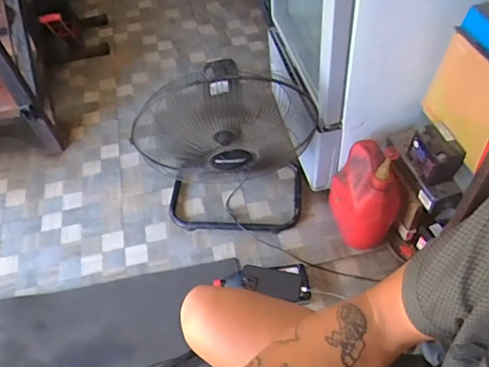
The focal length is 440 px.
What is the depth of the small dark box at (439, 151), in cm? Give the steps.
Opposite edges: (415, 130), (452, 179)
Real size across the line of sight ~ 15.2 cm
Apparent size = sqrt((452 - 415)**2 + (179 - 130)**2) = 61 px
Depth = focal length * real size / apparent size = 440 * 15.2 / 61 = 109.6 cm
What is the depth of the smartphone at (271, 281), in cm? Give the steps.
Opposite edges: (241, 271), (301, 287)
Real size across the line of sight ~ 17.2 cm
Apparent size = sqrt((301 - 241)**2 + (287 - 271)**2) = 62 px
Depth = focal length * real size / apparent size = 440 * 17.2 / 62 = 122.1 cm
